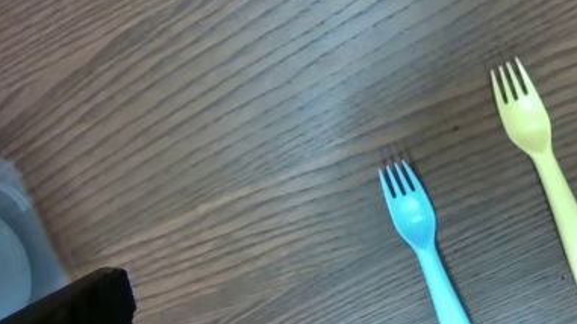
Find the depth of the point at (x=379, y=212). In cm, please. A rough figure will do. Leave out the unit.
30

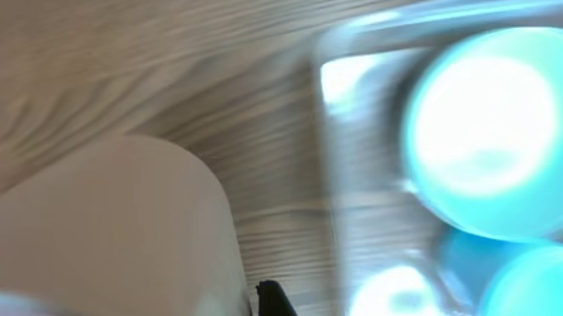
Find the depth of the point at (x=398, y=241). In cm, please. A rough figure will do. Leave out the unit.
31

